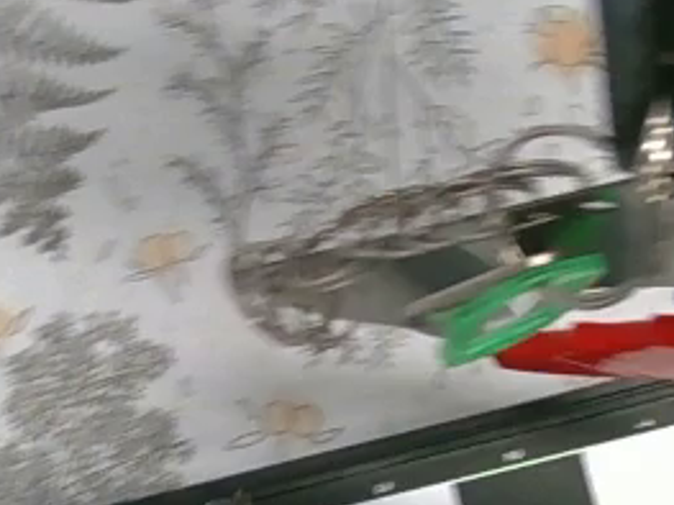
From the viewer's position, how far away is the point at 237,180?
1.082 feet

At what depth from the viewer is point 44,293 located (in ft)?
1.07

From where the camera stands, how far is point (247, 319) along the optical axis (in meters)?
0.32

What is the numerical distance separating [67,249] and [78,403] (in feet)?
0.15

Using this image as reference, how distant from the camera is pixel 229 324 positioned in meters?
0.32

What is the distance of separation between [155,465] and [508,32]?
0.16 meters

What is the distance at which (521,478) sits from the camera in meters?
0.29

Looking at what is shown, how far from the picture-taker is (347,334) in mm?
319

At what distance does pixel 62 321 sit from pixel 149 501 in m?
0.06

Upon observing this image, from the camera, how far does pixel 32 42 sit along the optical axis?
0.34 meters

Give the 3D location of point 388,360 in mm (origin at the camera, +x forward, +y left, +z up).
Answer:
(317, -14, -32)

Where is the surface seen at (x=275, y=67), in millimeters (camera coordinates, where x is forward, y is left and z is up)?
(336, 19, 53)

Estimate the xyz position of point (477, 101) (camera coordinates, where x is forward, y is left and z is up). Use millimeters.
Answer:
(332, -41, 43)

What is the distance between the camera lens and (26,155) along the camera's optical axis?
1.097 feet

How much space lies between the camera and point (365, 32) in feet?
1.11
